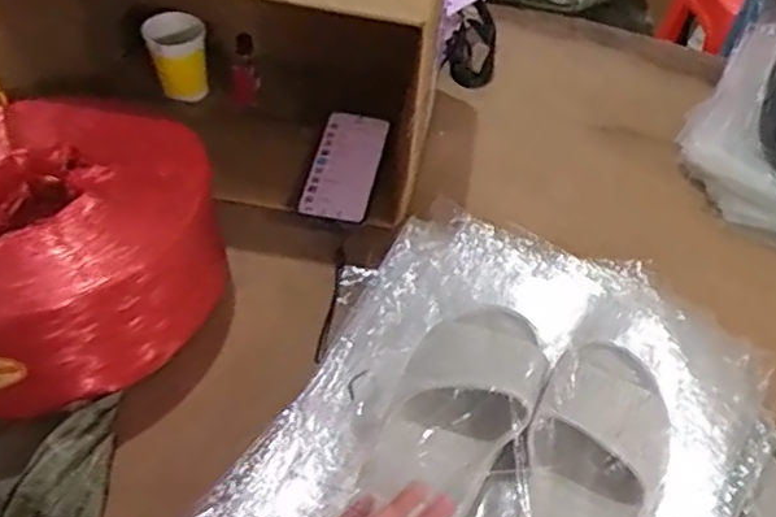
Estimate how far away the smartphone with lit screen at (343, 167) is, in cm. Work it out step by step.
Opposite edges: (358, 114), (328, 219)
True span ≈ 12.0 cm
Apparent span = √((358 − 328)² + (219 − 114)²) = 109 px
Focal length ≈ 730 px
Distance from the camera = focal length × true span / apparent span = 730 × 12.0 / 109 = 80.4 cm
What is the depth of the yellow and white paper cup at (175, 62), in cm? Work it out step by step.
Opposite edges: (174, 11), (175, 101)
True span ≈ 10.2 cm
Apparent span = √((175 − 174)² + (101 − 11)²) = 90 px
Distance from the camera = focal length × true span / apparent span = 730 × 10.2 / 90 = 82.7 cm
